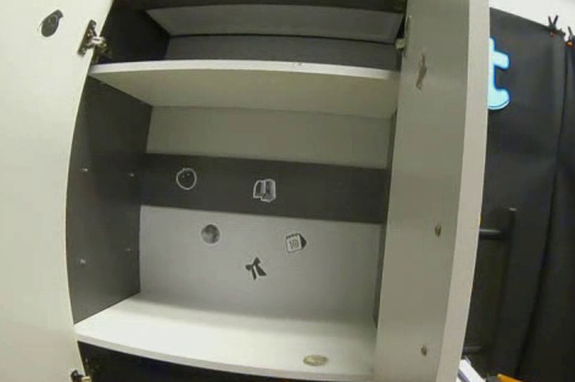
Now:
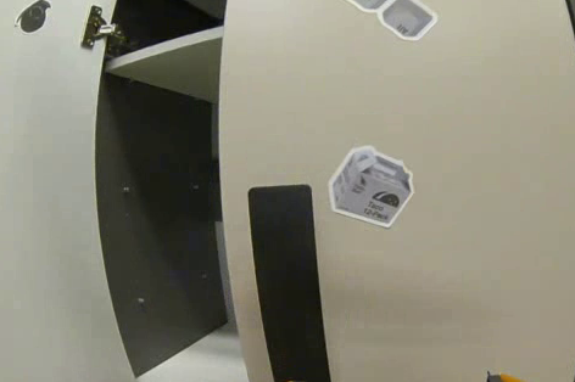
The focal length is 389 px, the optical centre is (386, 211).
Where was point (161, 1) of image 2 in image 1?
[136, 18]
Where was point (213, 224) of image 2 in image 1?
[140, 207]
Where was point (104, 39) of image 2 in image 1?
[93, 49]
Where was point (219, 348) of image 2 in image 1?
[144, 310]
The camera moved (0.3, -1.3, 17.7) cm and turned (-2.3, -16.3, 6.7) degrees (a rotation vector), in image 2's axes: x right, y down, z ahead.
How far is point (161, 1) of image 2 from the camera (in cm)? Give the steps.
Same point in image 1: (136, 18)
Lens distortion: too large to triangulate
Depth ≈ 42.6 cm
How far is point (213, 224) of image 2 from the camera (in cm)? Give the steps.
Same point in image 1: (140, 207)
Lens distortion: too large to triangulate
Depth ≈ 64.2 cm
